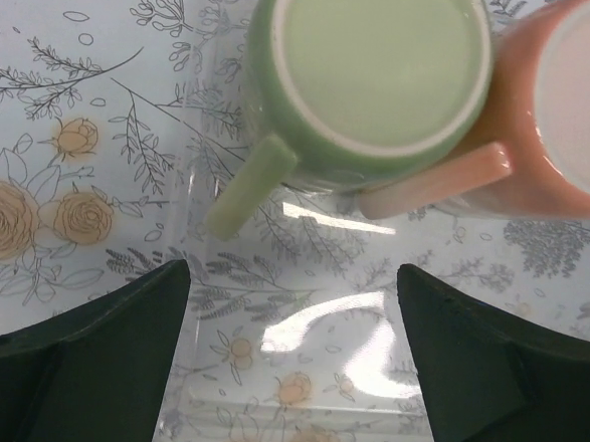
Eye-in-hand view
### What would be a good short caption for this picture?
Green and pink mugs on a floral surface

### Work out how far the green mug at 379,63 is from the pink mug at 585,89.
72 millimeters.

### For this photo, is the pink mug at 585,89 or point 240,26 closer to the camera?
The pink mug at 585,89.

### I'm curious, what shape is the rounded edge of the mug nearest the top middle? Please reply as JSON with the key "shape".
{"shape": "circle"}

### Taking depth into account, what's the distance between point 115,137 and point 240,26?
85 millimeters.

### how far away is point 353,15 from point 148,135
122 millimeters.

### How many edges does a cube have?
Twelve

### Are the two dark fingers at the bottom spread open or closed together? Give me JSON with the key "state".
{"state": "open"}

